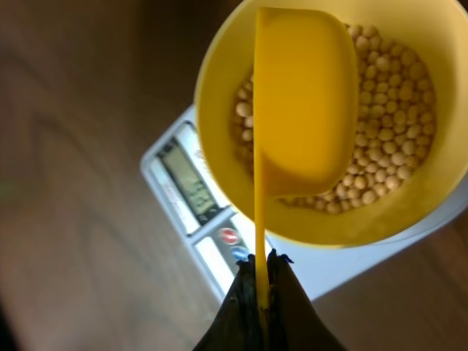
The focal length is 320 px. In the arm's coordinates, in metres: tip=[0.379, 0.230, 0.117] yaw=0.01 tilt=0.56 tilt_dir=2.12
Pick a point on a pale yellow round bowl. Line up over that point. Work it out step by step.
Pale yellow round bowl: pixel (460, 74)
Where the gripper would land: (314, 233)
Error right in the picture ≈ 0.072 m
Error up in the picture ≈ 0.079 m
Picture right, in the arm's axes = (cos(yaw), sin(yaw)) = (cos(0.01), sin(0.01)) = (1.000, 0.010)
Picture up, in the arm's axes = (-sin(yaw), cos(yaw)) = (-0.010, 1.000)
Move = error right * picture right + error up * picture up = 0.072 * (1.000, 0.010) + 0.079 * (-0.010, 1.000) = (0.071, 0.080) m
New position = tip + move = (0.379, 0.230) + (0.071, 0.080) = (0.450, 0.310) m
Distance to move = sqrt(0.071^2 + 0.080^2) = 0.107 m
Lined up to begin with (within 0.02 m)? 0.107 >= 0.02, so no
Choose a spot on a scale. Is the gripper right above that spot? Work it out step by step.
Scale: pixel (214, 228)
Where the gripper would land: (314, 233)
Error right in the picture ≈ -0.068 m
Error up in the picture ≈ 0.003 m
Picture right, in the arm's axes = (cos(yaw), sin(yaw)) = (cos(0.01), sin(0.01)) = (1.000, 0.010)
Picture up, in the arm's axes = (-sin(yaw), cos(yaw)) = (-0.010, 1.000)
Move = error right * picture right + error up * picture up = -0.068 * (1.000, 0.010) + 0.003 * (-0.010, 1.000) = (-0.068, 0.002) m
New position = tip + move = (0.379, 0.230) + (-0.068, 0.002) = (0.311, 0.232) m
Distance to move = sqrt((-0.068)^2 + 0.002^2) = 0.068 m
Lined up (within 0.02 m)? 0.068 >= 0.02, so no
